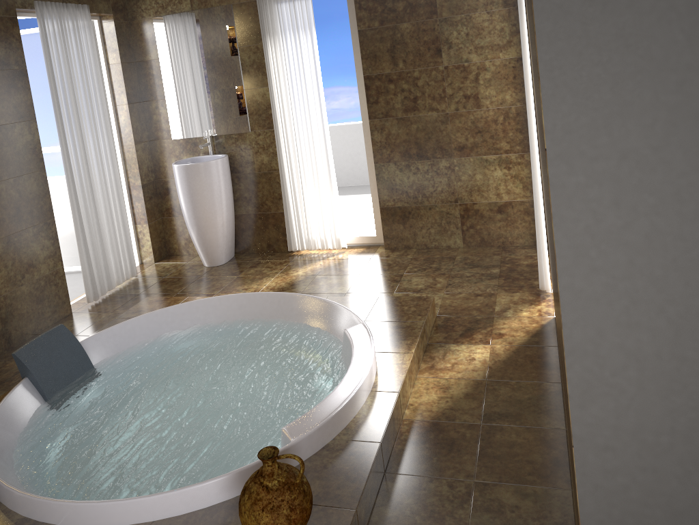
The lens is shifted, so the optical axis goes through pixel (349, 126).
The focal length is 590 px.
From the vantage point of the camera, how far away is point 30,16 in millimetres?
4350

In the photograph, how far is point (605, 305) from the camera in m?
0.66

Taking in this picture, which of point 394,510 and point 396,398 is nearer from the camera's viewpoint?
point 394,510

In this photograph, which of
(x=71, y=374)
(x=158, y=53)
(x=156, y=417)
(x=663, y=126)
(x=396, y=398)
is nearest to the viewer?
(x=663, y=126)

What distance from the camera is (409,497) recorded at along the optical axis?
2.09 meters

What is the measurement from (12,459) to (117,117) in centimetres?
311

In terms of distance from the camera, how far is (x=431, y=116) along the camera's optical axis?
4553mm

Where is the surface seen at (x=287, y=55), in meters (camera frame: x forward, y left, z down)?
(4.78, 0.50, -0.57)

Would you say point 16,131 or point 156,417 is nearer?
point 156,417

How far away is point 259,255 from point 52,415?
2406 mm

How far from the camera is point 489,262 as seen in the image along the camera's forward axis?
4.25 meters

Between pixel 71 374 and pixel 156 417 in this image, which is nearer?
pixel 156 417

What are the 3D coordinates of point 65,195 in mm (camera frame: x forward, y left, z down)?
(5273, 2535, 612)

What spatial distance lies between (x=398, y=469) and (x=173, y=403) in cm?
114

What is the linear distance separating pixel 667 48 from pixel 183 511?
213 cm

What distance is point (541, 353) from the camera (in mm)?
2932

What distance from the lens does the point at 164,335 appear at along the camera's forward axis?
3.49 meters

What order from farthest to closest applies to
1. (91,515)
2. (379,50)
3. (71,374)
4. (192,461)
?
(379,50)
(71,374)
(192,461)
(91,515)

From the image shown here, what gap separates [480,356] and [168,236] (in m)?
3.36

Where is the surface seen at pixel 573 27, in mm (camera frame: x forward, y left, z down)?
(632, -239, -106)

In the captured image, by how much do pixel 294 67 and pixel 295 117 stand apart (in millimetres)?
406

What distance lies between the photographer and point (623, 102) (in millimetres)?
628

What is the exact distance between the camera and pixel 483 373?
9.26 feet
